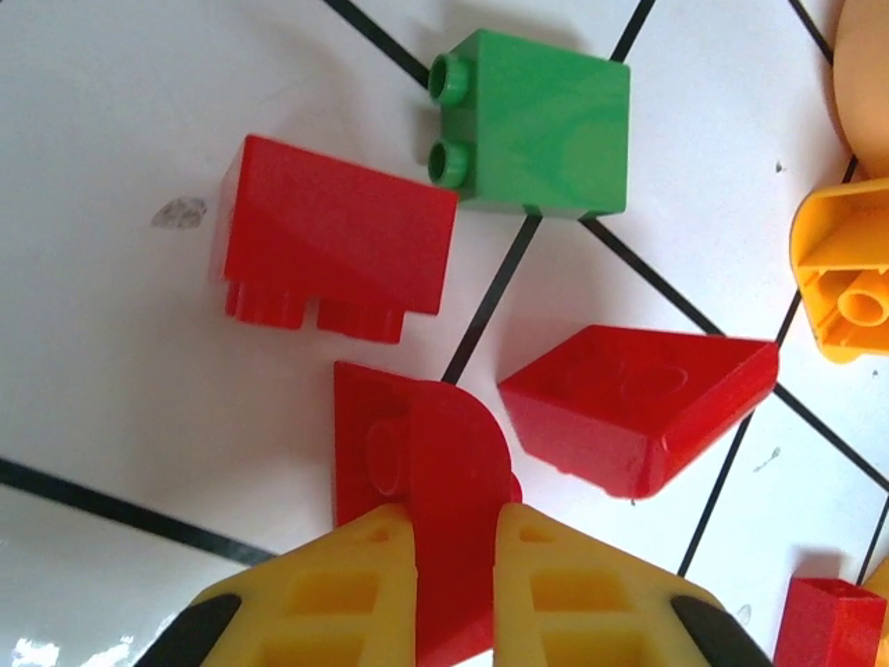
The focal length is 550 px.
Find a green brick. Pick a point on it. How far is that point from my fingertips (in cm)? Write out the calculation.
Where the fingertips would meet: pixel (450, 536), depth ≈ 9.4 cm
Green brick: pixel (535, 114), depth ≈ 10.7 cm
Ahead = object depth - fingertip depth = 10.7 - 9.4 = 1.3 cm
Right of the fingertips ≈ 1.7 cm
Down from the fingertips ≈ -7.8 cm
Distance = sqrt(ahead^2 + right^2 + down^2) = sqrt(1.3^2 + 1.7^2 + (-7.8)^2) = 8.1 cm
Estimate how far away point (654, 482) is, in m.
0.09
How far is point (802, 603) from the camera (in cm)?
18.4
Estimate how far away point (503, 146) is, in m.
0.10
